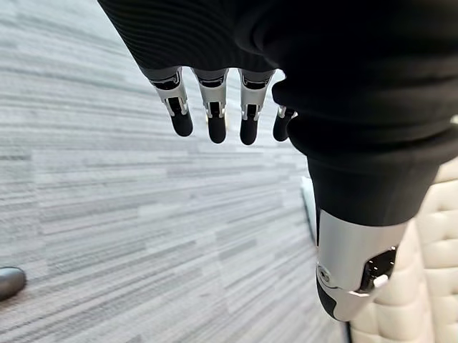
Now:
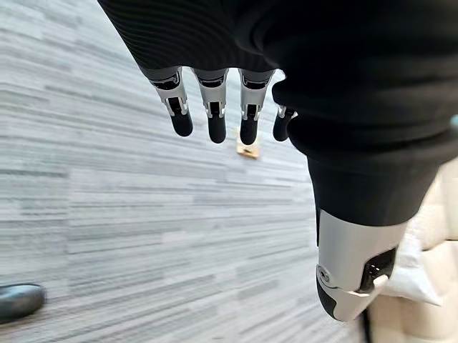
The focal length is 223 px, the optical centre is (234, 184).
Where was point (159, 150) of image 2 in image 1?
[123, 125]
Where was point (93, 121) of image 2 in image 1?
[47, 98]
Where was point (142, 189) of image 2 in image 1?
[111, 165]
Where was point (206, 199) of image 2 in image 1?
[179, 171]
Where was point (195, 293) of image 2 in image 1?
[178, 259]
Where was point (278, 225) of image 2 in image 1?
[252, 190]
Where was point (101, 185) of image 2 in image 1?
[66, 164]
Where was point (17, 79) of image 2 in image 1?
out of view
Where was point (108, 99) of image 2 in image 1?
[59, 74]
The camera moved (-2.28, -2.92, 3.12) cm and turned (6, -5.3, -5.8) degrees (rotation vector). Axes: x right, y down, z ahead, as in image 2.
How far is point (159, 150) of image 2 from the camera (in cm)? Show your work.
Match in image 1: (123, 125)
Lens distortion: small
Corrected for the turn = (123, 125) rotated by (-6, 5.3, 5.8) degrees = (155, 142)
Shift in y = 142 - 150 = -8 px, too small to triangulate
Estimated depth ~ 66.5 cm
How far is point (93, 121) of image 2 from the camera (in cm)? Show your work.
Match in image 1: (47, 98)
Lens distortion: small
Corrected for the turn = (47, 98) rotated by (-6, 5.3, 5.8) degrees = (93, 113)
Shift in y = 113 - 121 = -8 px, too small to triangulate
Estimated depth ~ 56.8 cm
